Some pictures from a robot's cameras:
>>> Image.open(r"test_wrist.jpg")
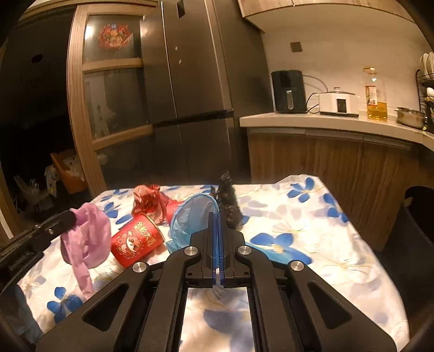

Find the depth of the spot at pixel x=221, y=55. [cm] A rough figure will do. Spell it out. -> sixty-seven centimetres
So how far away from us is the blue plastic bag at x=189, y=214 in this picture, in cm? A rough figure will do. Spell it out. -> twelve centimetres
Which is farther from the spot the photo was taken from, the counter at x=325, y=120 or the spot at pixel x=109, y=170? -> the spot at pixel x=109, y=170
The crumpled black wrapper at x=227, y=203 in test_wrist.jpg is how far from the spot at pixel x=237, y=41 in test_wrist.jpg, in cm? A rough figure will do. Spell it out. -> ninety-seven centimetres
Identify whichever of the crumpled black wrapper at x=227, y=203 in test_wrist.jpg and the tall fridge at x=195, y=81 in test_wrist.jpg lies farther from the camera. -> the tall fridge
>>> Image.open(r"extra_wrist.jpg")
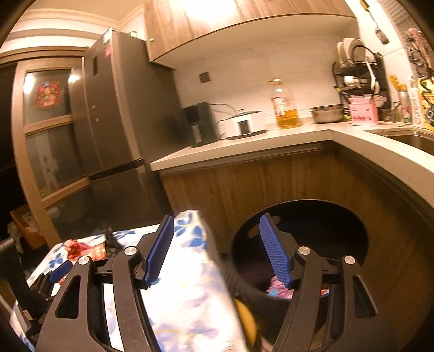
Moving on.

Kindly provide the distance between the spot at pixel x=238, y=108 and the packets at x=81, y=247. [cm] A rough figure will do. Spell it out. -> one hundred twenty-eight centimetres
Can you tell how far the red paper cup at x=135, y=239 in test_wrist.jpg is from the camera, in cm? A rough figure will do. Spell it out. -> twenty-one centimetres
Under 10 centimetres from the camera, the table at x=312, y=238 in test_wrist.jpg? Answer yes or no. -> no
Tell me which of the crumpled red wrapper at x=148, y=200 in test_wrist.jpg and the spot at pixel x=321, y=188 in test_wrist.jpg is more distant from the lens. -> the spot at pixel x=321, y=188 in test_wrist.jpg
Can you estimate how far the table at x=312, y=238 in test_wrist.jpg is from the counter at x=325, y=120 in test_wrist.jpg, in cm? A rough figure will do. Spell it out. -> fifty-eight centimetres
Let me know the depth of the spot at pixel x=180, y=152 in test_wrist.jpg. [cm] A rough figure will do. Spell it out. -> one hundred eight centimetres
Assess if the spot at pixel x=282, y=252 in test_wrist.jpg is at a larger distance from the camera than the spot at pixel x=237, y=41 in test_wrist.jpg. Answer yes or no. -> no
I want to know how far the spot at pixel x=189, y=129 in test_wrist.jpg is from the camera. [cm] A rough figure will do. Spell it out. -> ninety-four centimetres
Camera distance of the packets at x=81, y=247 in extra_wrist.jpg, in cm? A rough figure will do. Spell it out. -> thirty-four centimetres
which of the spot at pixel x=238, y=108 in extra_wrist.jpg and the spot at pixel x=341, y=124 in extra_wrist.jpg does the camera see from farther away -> the spot at pixel x=238, y=108 in extra_wrist.jpg
